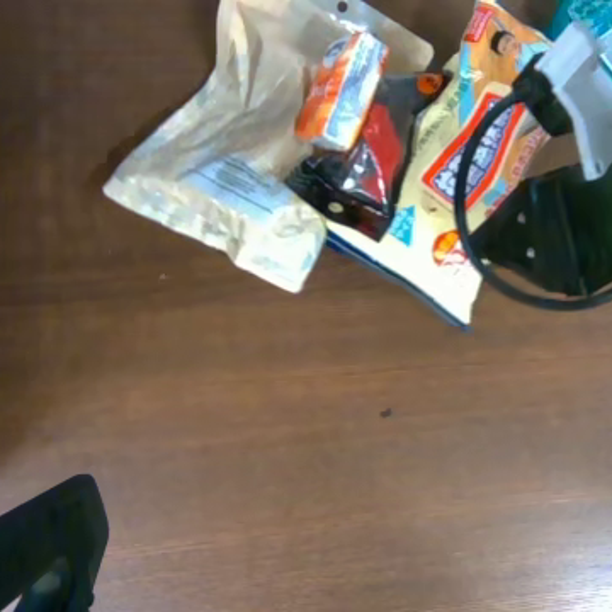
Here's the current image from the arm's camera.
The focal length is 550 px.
Q: Along the tool's pointing axis, how far past the tip is the small orange packet located at column 332, row 118? I need it in metres. Leave out the unit.
A: 0.307
Q: For the next grasp on the small orange packet located at column 332, row 118, shift left or shift right?
A: left
Q: Where is the small orange packet located at column 332, row 118 vertically relative to where my hand is pointing, in the wrist camera image? I need it in metres. Leave out the unit. Positive means down.
A: -0.024
